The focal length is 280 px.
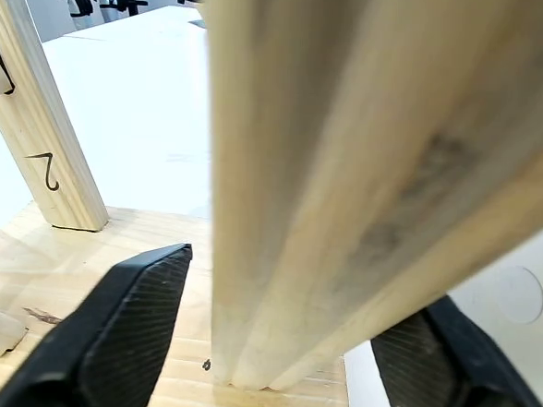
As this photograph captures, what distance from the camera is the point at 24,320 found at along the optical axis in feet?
0.504

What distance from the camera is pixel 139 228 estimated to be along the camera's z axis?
0.736 ft

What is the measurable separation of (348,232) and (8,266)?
0.234 meters

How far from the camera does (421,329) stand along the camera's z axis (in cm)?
5.8

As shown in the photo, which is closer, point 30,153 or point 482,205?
point 482,205

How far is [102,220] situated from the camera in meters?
0.219

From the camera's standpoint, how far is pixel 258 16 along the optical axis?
0.041 metres

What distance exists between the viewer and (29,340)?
14.4 centimetres

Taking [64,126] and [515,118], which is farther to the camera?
[64,126]

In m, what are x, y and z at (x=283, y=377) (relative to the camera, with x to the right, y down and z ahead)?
(0.005, 0.073, 0.113)

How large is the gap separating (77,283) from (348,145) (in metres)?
0.199

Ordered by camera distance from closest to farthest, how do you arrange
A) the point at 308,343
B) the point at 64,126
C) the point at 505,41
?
the point at 505,41 → the point at 308,343 → the point at 64,126

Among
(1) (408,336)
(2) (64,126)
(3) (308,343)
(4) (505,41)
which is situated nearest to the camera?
(4) (505,41)

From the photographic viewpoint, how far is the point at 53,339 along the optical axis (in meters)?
0.052

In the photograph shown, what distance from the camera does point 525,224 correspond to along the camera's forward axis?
4.6cm

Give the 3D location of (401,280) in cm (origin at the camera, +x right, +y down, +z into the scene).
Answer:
(2.8, 1.6, 5.8)

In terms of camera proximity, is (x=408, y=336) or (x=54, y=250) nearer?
(x=408, y=336)

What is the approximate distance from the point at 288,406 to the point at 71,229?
0.200 m

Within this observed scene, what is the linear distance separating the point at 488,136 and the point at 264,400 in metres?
0.135

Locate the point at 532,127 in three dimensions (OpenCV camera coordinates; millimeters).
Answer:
(35, -10, 38)

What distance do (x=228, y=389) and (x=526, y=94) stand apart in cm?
14.6

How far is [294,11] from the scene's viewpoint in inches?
1.57
